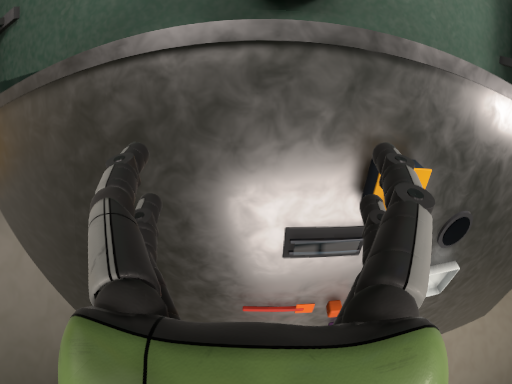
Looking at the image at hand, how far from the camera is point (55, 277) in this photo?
66.9 centimetres

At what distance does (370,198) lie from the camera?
136 mm

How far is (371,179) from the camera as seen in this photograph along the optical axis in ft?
1.171

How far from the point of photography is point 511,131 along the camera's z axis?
29.0 centimetres

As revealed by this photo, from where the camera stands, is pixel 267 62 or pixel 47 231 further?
pixel 47 231

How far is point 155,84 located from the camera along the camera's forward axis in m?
0.302

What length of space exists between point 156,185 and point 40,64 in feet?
5.375

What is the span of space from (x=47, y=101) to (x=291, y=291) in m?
0.725

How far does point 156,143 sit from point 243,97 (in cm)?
16.3

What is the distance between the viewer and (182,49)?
275 mm

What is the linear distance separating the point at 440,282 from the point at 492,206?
1.050 ft

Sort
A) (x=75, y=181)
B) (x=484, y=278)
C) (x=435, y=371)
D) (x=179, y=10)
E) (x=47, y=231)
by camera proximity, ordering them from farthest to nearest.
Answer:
(x=179, y=10)
(x=484, y=278)
(x=47, y=231)
(x=75, y=181)
(x=435, y=371)

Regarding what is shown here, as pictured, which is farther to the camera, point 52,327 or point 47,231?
point 52,327

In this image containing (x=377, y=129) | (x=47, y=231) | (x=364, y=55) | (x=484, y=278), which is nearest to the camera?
(x=364, y=55)

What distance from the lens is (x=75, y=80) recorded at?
286 millimetres

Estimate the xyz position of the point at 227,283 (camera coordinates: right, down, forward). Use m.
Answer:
(-0.073, 0.234, 0.561)

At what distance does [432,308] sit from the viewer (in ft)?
2.326

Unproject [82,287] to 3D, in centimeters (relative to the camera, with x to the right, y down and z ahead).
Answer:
(-67.3, 37.0, 67.1)

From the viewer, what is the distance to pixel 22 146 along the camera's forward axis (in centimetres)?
35.1

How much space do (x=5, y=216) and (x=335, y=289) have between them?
45.88 inches

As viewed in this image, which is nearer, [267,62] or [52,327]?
[267,62]

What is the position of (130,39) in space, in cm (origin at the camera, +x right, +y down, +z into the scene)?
(-18.0, -21.8, 24.8)

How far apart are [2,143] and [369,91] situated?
85.0 cm
